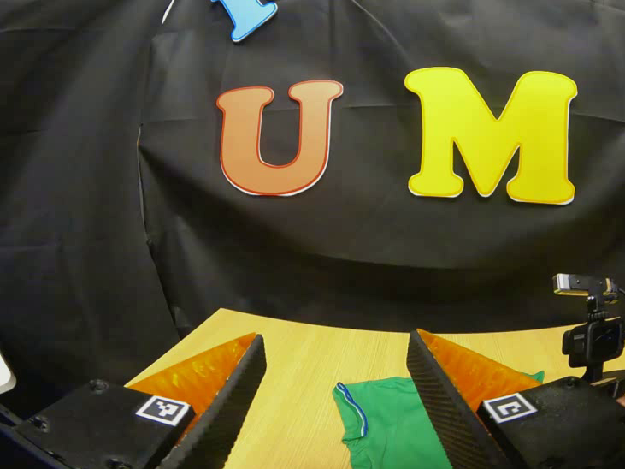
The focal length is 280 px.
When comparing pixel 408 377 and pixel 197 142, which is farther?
pixel 197 142

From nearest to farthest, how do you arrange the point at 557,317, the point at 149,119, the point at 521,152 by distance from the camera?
the point at 521,152 < the point at 557,317 < the point at 149,119

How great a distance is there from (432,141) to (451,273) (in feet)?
0.895

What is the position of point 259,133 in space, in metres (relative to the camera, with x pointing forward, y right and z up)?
(0.486, -0.107, 0.217)

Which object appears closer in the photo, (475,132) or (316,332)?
(475,132)

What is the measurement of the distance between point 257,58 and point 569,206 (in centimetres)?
68.4

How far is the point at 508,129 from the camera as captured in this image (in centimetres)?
32.1

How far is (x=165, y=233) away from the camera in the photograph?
2.015 ft

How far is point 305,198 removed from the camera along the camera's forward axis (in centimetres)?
50.0

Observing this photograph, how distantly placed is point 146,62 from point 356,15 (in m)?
0.536

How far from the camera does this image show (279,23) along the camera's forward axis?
0.391 m

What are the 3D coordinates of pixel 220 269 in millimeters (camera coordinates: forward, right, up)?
(628, -224, -97)

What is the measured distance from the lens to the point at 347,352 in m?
0.457

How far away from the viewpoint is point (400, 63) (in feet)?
1.167

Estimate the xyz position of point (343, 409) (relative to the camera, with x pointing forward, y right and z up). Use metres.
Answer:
(0.326, 0.036, -0.298)

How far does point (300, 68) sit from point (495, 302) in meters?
0.649

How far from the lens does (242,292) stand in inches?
25.24

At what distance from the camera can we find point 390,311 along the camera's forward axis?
534 mm

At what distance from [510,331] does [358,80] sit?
0.626m

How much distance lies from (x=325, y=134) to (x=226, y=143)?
0.207 meters

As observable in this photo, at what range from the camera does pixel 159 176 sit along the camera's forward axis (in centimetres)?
56.1

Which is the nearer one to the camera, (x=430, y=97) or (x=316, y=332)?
(x=430, y=97)

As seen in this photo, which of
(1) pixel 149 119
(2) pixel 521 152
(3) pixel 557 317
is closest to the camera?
(2) pixel 521 152
